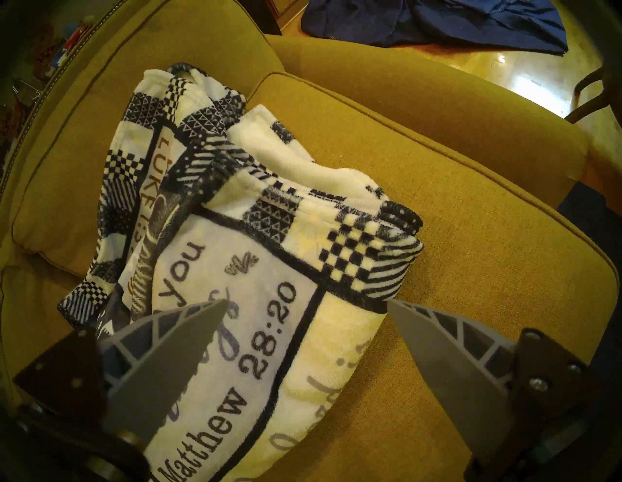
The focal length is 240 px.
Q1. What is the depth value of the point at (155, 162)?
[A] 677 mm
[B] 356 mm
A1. B

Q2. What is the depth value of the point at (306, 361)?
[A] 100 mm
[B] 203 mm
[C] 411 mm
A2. B

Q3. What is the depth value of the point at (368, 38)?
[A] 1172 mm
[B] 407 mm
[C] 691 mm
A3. A

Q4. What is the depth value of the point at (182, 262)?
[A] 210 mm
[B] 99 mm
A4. A

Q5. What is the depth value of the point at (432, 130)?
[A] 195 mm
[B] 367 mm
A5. B

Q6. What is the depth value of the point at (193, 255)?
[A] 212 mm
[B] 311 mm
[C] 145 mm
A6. A

